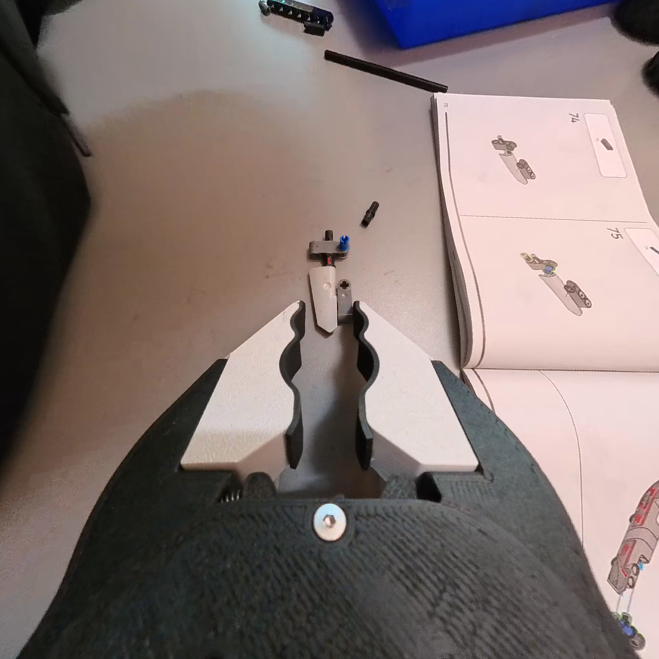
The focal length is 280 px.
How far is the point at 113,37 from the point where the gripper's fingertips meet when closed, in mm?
276

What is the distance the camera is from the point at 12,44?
0.473 ft

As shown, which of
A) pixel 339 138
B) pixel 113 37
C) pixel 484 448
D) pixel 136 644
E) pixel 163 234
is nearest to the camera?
pixel 136 644

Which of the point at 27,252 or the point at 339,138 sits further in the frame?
the point at 339,138

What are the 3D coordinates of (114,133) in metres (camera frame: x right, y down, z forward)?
(-0.146, -0.134, 0.188)

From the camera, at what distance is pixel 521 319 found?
0.14 m

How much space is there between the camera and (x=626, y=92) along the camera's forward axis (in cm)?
20.2

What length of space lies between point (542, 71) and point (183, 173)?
27.2 centimetres

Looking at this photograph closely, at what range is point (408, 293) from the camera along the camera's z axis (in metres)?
0.16

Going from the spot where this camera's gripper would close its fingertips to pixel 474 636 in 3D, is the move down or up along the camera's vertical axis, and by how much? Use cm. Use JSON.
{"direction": "down", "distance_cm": 5.7}

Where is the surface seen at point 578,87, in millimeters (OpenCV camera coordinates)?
(183, -178, 203)

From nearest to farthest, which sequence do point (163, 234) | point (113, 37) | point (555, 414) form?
point (555, 414) → point (163, 234) → point (113, 37)

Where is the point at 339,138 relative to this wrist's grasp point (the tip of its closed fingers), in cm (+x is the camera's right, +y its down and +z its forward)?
(0.7, -11.6, 3.6)

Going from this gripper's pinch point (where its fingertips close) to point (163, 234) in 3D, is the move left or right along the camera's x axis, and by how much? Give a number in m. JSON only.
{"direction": "left", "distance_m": 0.100}

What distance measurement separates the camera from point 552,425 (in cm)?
12.6

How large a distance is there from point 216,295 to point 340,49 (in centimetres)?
21.6

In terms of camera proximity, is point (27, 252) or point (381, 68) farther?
point (381, 68)

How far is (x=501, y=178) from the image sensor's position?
0.18 m

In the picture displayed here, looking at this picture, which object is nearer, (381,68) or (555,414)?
(555,414)

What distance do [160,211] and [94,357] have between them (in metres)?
0.09

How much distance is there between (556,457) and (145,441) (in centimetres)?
15.9

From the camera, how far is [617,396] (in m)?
0.13

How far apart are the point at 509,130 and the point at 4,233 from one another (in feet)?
0.96

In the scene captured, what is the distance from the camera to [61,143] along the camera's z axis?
0.17 metres

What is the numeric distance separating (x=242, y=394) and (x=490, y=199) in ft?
0.60

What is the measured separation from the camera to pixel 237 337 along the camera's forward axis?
5.95 inches

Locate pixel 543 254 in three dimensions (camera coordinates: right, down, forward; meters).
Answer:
(0.120, -0.042, 0.155)
